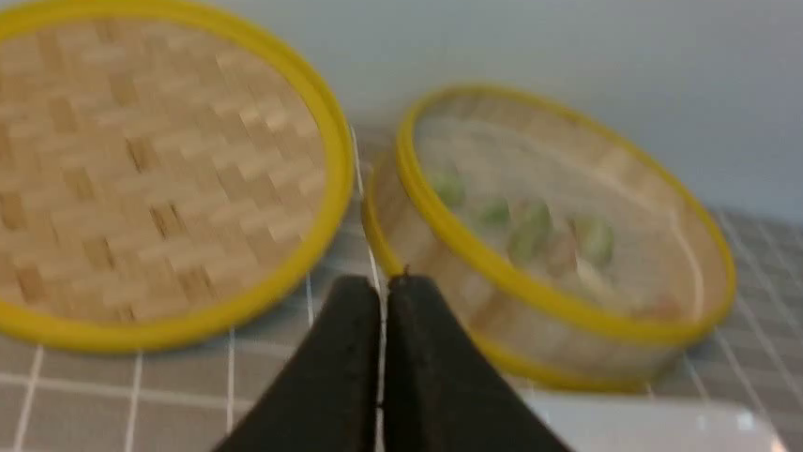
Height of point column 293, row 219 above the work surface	1.8 inches
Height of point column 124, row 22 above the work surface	2.4 inches
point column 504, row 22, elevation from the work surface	4.8 inches
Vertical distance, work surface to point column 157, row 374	0.0 inches
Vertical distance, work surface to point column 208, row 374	0.0 inches
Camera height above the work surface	14.3 inches
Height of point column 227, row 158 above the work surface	1.5 inches
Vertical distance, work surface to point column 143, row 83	1.7 inches
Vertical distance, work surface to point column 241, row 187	1.5 inches
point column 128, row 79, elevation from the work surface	1.7 inches
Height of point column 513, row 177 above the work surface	1.2 inches
